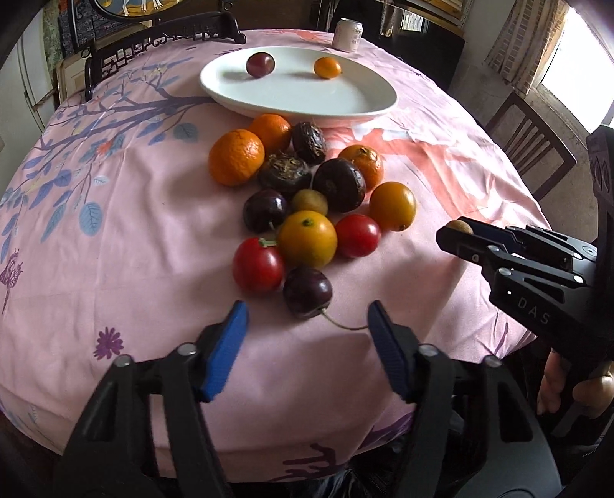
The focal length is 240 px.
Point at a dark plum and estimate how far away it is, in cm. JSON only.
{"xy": [260, 64], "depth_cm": 24.5}
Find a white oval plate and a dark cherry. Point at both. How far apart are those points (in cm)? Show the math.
White oval plate: at (345, 103), depth ~ 25.9 cm
Dark cherry: at (307, 293), depth ~ 11.6 cm
Offset across the image ~ 20.8 cm
Depth offset = 25.9 - 11.6 = 14.3 cm
Distance = sqrt(offset across the image**2 + depth offset**2) = sqrt(20.8**2 + 14.3**2) = 25.2 cm
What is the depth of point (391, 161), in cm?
22.2
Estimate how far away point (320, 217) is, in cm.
13.5
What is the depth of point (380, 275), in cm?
15.7
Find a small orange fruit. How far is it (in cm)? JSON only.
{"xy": [327, 67], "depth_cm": 27.4}
